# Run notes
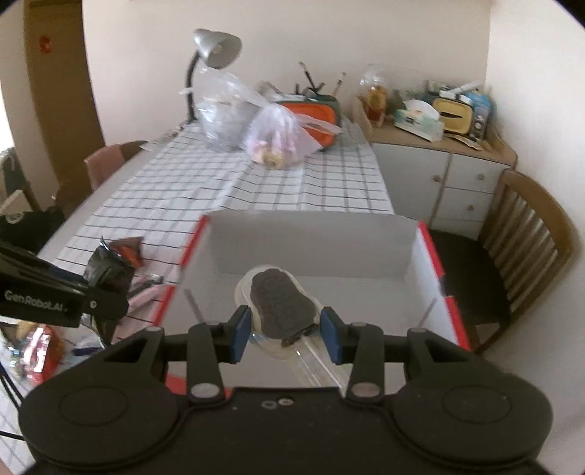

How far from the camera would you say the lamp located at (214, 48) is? 0.627 m
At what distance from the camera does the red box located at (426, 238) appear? 0.287 m
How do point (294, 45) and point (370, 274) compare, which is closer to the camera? Point (370, 274)
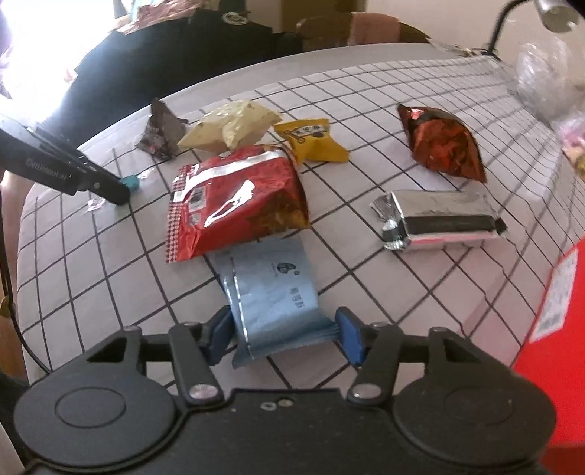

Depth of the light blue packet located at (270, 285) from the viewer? 0.142 m
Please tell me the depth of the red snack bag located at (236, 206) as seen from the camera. 0.176 m
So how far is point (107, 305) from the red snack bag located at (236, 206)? 0.118 m
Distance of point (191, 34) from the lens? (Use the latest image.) 0.547 m
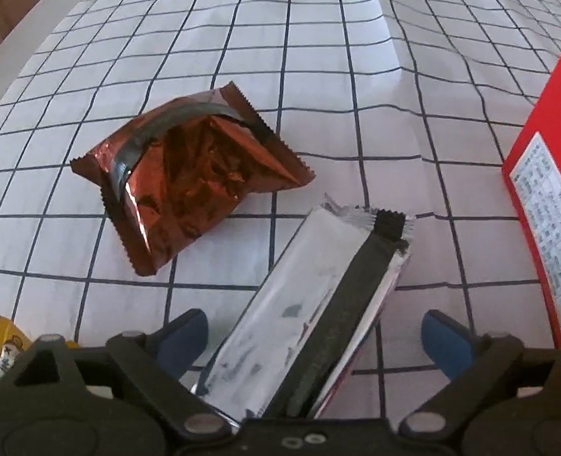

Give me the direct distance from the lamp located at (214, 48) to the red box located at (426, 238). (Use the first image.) 0.777 m
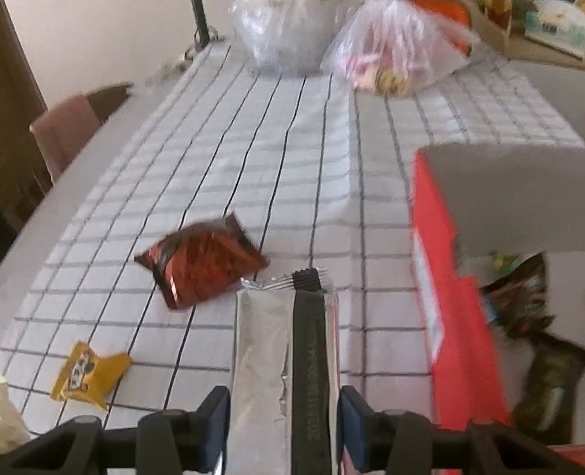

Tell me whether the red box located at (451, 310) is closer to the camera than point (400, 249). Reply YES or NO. YES
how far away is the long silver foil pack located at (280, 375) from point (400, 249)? 0.250 m
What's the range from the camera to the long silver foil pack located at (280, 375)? 0.118 m
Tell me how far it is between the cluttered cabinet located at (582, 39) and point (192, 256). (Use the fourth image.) 0.936 m
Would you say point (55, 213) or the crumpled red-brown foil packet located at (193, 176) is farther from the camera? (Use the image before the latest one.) Point (55, 213)
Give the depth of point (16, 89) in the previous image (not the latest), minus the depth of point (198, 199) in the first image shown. -0.290 m
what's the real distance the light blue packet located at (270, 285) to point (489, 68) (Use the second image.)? 0.852 m
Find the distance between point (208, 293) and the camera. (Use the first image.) 0.344 m
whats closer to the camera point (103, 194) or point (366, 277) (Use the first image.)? Point (366, 277)
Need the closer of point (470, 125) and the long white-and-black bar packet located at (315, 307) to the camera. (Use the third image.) The long white-and-black bar packet located at (315, 307)
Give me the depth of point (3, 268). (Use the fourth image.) 0.427 m
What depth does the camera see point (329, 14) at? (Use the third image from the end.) 0.588 m
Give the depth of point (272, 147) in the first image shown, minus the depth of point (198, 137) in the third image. 0.471 m
